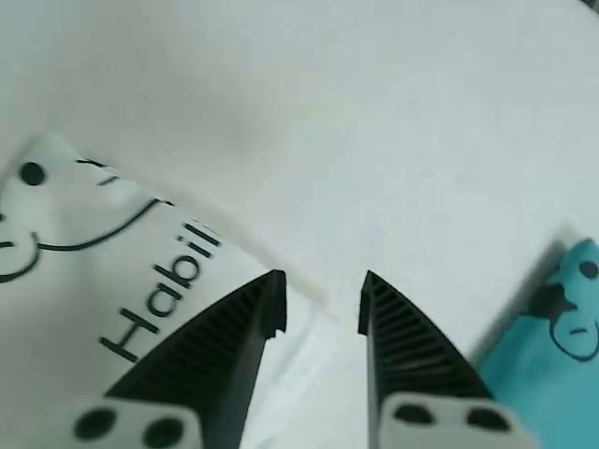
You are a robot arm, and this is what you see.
Query: Estimate the distance from the camera to the surface at (385,51). Tell me briefly.
Result: About 8.8 inches from the camera.
Query: Checking: how far is the surface at (146,429) from my camera right now? Answer in a sentence.
Result: The camera is 2.8 inches from the surface at (146,429).
Query: Between the surface at (465,424) and the surface at (176,256), what's closest to the camera? Answer in a sentence.
Result: The surface at (465,424) is nearer the lens.
